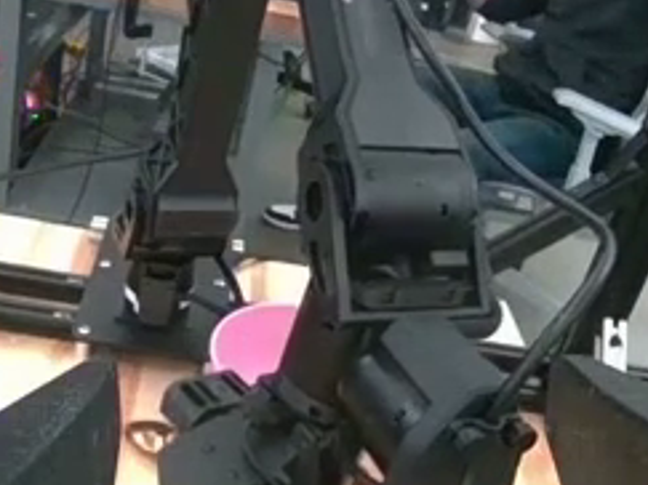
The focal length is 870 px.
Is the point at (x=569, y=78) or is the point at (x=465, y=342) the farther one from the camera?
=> the point at (x=569, y=78)
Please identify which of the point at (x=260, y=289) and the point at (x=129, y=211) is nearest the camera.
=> the point at (x=129, y=211)
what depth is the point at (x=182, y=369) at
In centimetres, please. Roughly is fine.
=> 71 centimeters
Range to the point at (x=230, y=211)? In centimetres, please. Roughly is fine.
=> 65 centimeters
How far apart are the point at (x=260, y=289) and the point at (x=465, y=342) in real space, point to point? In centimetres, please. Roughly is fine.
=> 49 centimeters
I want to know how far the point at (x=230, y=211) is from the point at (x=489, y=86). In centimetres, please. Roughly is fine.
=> 161 centimeters
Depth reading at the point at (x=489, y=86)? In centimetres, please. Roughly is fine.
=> 215 centimeters
